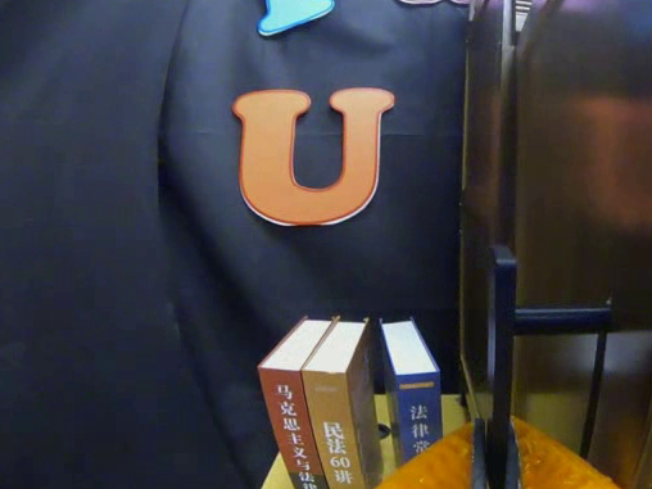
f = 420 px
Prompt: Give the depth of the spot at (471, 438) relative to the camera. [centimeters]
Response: approx. 11.4 cm

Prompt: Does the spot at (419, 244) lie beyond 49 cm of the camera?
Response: yes

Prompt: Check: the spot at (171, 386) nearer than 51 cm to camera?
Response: no

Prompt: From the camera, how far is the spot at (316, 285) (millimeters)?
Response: approx. 797 mm

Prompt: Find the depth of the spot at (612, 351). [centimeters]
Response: approx. 11.0 cm

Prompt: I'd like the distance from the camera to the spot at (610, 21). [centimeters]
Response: approx. 10.3 cm

